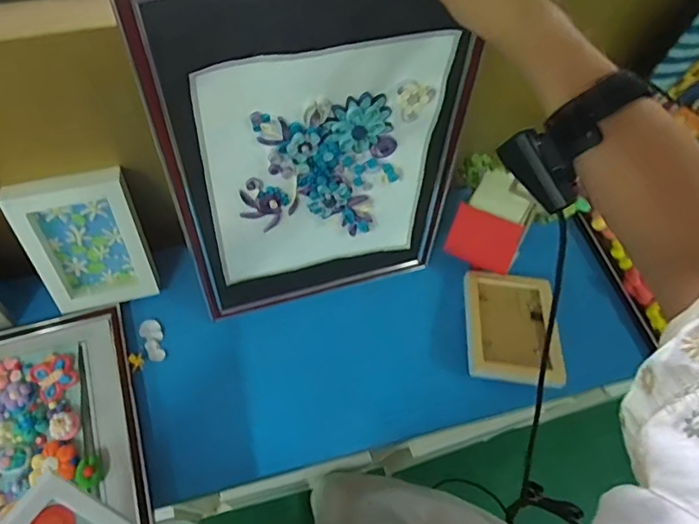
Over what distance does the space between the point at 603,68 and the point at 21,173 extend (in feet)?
1.996

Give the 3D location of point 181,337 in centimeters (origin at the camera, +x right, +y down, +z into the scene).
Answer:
(-22.9, 10.1, 65.0)

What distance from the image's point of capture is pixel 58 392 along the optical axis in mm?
573

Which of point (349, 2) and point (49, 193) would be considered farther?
point (49, 193)

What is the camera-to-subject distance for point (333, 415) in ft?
2.194

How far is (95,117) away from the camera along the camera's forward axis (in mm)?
621

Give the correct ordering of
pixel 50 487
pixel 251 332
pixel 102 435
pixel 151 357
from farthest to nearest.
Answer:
1. pixel 251 332
2. pixel 151 357
3. pixel 102 435
4. pixel 50 487

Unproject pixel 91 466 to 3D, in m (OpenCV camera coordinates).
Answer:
(-0.296, 0.234, 0.536)

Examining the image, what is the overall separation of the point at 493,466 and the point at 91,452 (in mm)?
670

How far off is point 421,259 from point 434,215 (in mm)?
85

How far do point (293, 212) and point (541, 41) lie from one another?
288mm

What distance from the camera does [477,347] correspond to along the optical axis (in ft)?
2.128

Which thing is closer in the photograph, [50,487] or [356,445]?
[50,487]

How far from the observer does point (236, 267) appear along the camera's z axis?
23.12 inches

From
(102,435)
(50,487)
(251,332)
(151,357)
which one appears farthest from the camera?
(251,332)

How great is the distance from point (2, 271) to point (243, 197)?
1.217 feet

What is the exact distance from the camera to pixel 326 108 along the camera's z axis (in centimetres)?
46.8

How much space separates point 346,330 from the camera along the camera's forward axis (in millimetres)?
714

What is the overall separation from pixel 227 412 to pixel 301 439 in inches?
4.07

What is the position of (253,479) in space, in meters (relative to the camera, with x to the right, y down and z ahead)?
(-0.122, 0.273, 0.607)

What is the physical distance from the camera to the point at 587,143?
0.360 metres

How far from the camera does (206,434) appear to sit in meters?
0.607

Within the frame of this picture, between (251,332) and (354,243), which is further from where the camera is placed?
(251,332)
